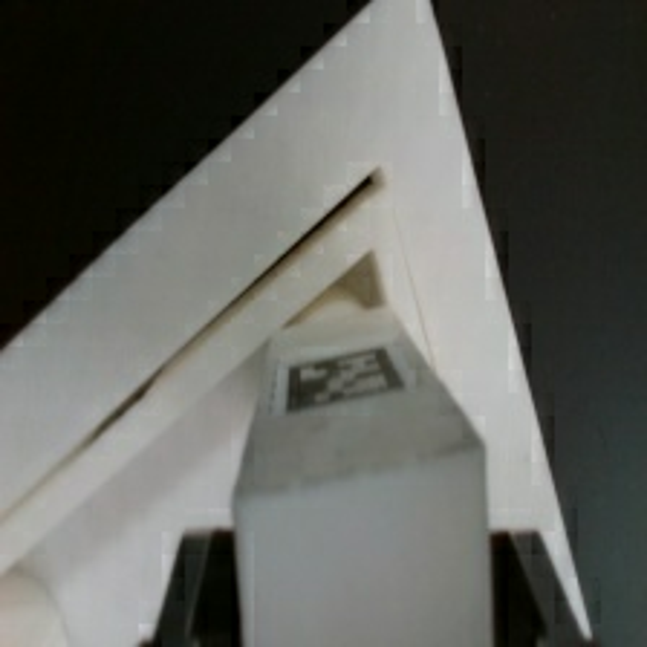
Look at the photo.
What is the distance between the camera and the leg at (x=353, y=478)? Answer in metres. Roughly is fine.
0.06 m
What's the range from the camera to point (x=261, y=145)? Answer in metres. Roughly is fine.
0.11 m
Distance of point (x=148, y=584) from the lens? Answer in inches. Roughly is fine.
6 in
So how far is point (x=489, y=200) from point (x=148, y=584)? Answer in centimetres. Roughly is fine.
13 cm
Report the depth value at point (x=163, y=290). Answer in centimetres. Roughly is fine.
11 cm
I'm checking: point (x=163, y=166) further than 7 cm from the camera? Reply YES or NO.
YES
